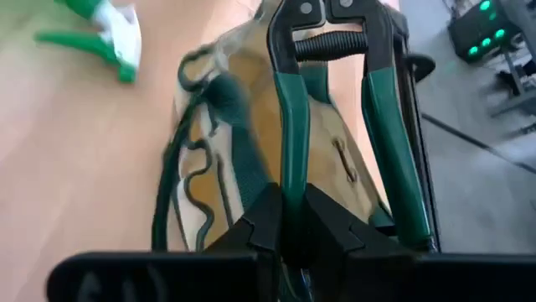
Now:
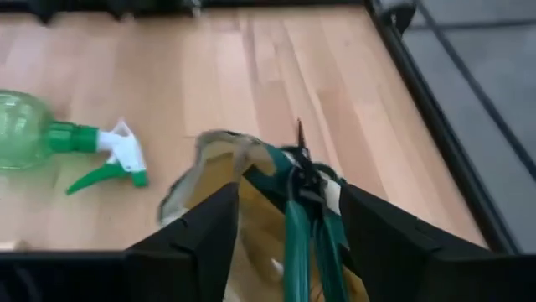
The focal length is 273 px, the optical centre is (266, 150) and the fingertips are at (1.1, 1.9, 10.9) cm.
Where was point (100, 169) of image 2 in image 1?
[88, 36]
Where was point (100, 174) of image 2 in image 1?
[87, 42]
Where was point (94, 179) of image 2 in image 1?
[76, 43]
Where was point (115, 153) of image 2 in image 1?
[112, 32]
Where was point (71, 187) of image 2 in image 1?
[45, 35]
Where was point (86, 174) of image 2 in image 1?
[69, 33]
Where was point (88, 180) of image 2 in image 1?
[69, 40]
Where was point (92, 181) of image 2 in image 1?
[73, 44]
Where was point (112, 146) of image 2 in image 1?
[111, 24]
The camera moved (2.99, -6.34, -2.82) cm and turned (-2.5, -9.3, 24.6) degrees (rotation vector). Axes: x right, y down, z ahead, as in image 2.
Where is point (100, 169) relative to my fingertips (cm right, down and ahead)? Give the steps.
Match in image 1: (88, 36)
Lens distortion: small
With the camera's turn undone = (88, 36) rotated by (2.5, 9.3, -24.6) degrees = (113, 103)
Disparity in y = 103 - 169 = -66 px
Pixels from centre = 103 - 150 = -47 px
Depth = (focal length × move down - pixels from centre × move ahead) / disparity = (273 × (-6.34) - (-47) × (-2.82)) / (-66) = (-1730.82 - 132.54) / (-66) = -1863.36 / (-66) = 28.2 cm
Right of the camera ≈ -17.4 cm
Down from the camera ≈ 1.9 cm
Offset = (right, down, depth) - fingertips = (-17.4, 1.9, 28.2) - (1.1, 1.9, 10.9) = (-18.5, 0.0, 17.3) cm
Would the fingertips close on that exact spot? no
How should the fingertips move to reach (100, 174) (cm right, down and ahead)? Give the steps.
Match in image 1: (87, 42)
Lens distortion: small
With the camera's turn undone = (87, 42) rotated by (2.5, 9.3, -24.6) degrees = (115, 108)
Disparity in y = 108 - 174 = -66 px
Pixels from centre = 108 - 150 = -42 px
Depth = (focal length × move down - pixels from centre × move ahead) / disparity = (273 × (-6.34) - (-42) × (-2.82)) / (-66) = (-1730.82 - 118.44) / (-66) = -1849.26 / (-66) = 28.0 cm
Right of the camera ≈ -17.2 cm
Down from the camera ≈ 2.5 cm
Offset = (right, down, depth) - fingertips = (-17.2, 2.5, 28.0) - (1.1, 1.9, 10.9) = (-18.3, 0.6, 17.1) cm
Would the fingertips close on that exact spot? no
